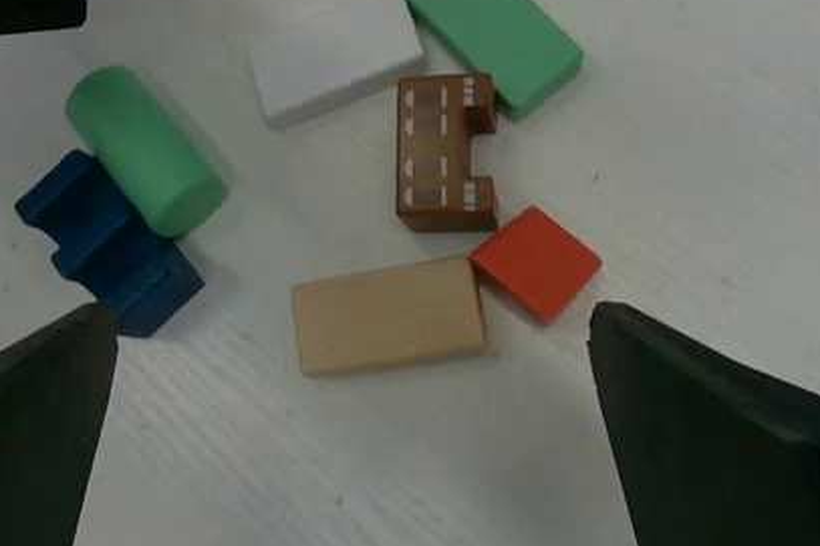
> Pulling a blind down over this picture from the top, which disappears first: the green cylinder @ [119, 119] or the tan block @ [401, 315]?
The green cylinder.
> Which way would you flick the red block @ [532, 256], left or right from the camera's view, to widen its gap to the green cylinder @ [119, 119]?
Right.
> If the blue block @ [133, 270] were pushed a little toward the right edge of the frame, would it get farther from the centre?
No.
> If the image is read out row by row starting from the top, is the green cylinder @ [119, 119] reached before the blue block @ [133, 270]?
Yes.
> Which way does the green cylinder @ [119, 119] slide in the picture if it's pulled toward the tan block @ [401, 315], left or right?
Right.
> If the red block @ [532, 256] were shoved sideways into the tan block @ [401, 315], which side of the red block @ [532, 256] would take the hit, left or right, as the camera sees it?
Left.
